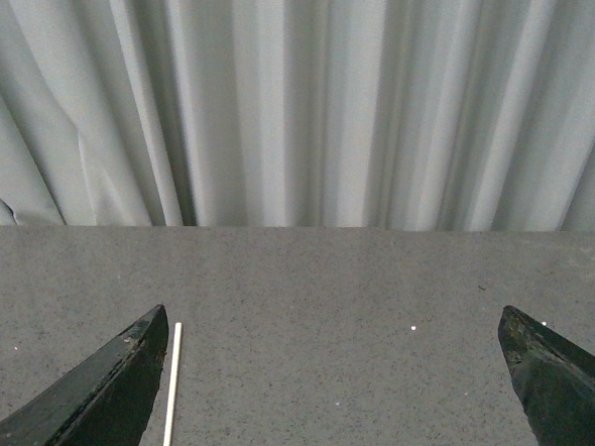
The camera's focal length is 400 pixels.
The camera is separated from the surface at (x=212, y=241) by 65.8 cm.
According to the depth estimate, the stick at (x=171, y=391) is 41.0 cm from the camera.
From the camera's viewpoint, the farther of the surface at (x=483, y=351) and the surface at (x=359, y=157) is the surface at (x=359, y=157).
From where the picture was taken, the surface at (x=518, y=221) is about 73.4 cm away.
